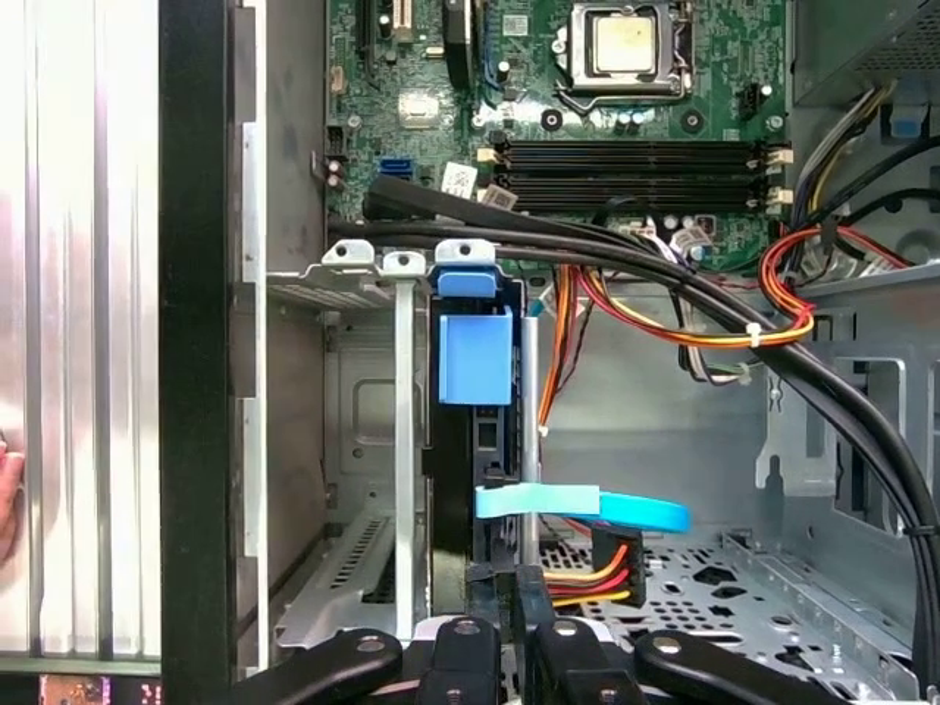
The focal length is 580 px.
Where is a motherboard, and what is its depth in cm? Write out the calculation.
Location: (552, 109)
Edge pixels: (328, 135), (785, 135)
Size in the image = 785 - 328 = 457 px
True size ≈ 24.2 cm
Distance from the camera = focal length × true size / size in the image = 580 × 24.2 / 457 = 30.7 cm
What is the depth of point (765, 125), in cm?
30.6
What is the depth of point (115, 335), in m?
0.325
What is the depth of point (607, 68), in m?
0.303
